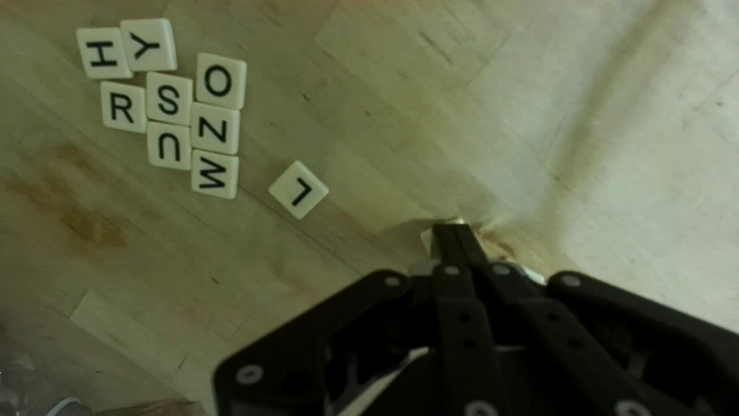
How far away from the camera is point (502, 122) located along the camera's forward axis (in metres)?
0.162

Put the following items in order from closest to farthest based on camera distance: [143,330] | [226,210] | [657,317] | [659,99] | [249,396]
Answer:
[249,396] < [657,317] < [659,99] < [226,210] < [143,330]

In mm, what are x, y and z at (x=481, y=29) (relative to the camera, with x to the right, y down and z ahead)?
(39, -65, 152)

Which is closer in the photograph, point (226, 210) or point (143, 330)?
point (226, 210)

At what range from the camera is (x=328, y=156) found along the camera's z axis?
0.173m

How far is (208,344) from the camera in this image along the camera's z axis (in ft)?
0.695

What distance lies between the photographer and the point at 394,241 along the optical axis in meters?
0.183

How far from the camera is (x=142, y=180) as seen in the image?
18.5 cm

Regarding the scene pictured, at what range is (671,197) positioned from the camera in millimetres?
165

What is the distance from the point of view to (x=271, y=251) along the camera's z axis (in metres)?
0.191

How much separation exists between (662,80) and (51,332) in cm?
29.9

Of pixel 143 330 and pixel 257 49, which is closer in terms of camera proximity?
pixel 257 49

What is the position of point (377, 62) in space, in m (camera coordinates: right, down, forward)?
(0.002, -0.056, 0.160)

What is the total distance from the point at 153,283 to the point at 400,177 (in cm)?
13.0

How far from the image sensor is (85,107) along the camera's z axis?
6.97 inches

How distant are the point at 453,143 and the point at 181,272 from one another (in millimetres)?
138

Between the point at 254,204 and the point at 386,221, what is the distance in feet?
0.189

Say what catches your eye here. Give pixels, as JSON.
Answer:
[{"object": "letter block", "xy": [426, 240]}]
